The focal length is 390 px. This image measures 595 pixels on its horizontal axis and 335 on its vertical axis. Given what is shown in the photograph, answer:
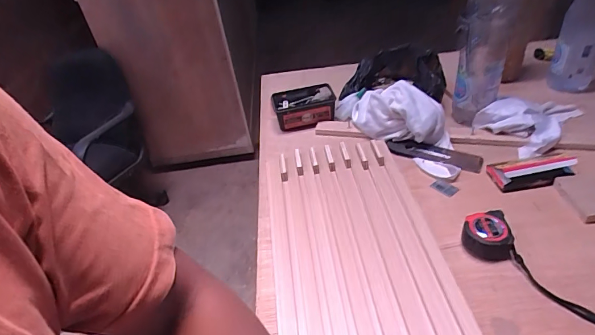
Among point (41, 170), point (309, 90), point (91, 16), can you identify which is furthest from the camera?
point (91, 16)

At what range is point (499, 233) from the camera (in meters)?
0.58

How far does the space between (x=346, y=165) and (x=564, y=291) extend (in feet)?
1.28

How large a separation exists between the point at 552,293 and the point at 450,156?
1.015 ft

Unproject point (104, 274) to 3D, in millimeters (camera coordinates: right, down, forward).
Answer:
(-118, 66, 241)

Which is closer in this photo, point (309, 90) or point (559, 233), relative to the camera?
point (559, 233)

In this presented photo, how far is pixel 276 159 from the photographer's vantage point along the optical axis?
812mm

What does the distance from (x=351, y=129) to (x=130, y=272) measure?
0.68 metres

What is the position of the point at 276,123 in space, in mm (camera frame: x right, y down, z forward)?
(-50, -104, 930)

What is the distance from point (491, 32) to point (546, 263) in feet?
1.73

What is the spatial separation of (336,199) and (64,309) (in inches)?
20.21

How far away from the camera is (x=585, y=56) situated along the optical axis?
874mm

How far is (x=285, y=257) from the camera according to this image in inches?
24.43

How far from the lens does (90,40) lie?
1933 millimetres

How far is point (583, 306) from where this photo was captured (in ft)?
1.69

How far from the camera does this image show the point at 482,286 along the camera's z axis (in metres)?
0.56

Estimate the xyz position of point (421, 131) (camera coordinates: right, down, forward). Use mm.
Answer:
(245, -72, 777)

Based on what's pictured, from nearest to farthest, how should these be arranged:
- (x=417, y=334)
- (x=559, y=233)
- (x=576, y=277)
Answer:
1. (x=417, y=334)
2. (x=576, y=277)
3. (x=559, y=233)

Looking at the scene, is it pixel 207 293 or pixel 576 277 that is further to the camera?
pixel 576 277

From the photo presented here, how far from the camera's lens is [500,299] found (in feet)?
1.76

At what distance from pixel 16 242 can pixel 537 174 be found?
29.03 inches

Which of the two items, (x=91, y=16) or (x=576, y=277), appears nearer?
(x=576, y=277)

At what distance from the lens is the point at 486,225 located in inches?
23.33
